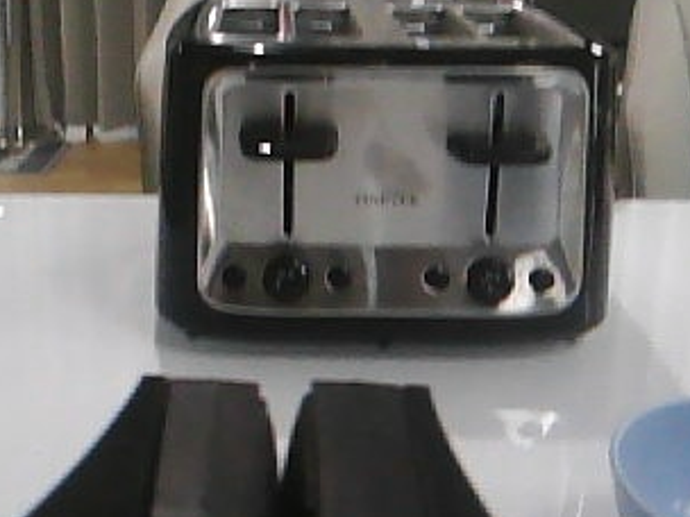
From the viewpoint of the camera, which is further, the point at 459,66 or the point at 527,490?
the point at 459,66

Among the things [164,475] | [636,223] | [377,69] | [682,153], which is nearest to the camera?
[164,475]

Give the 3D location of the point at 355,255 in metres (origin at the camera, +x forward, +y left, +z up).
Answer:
(0.640, -0.006, 0.002)

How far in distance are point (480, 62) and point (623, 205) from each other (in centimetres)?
38.2

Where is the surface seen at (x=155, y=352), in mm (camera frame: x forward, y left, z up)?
(649, 111, -55)

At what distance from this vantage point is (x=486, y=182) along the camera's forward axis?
0.629 metres

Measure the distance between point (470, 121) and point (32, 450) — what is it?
28.9cm

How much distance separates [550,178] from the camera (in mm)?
628

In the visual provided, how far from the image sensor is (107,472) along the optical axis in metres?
0.096

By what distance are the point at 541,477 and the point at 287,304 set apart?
177 millimetres

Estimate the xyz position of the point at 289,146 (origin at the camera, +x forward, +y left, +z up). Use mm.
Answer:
(606, 30, 62)

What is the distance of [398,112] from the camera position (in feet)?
2.010

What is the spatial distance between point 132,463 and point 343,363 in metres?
0.547

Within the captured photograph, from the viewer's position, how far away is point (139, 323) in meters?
0.690

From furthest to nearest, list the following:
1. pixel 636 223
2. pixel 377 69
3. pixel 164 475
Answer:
pixel 636 223 > pixel 377 69 > pixel 164 475

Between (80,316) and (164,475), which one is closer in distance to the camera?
(164,475)

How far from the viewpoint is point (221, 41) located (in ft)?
2.018

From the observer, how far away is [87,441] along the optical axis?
0.550 meters

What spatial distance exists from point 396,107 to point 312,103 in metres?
0.046

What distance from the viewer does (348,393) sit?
0.112 meters

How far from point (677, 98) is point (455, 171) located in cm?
78.6

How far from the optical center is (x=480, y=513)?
9.5 centimetres

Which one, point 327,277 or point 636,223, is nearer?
point 327,277
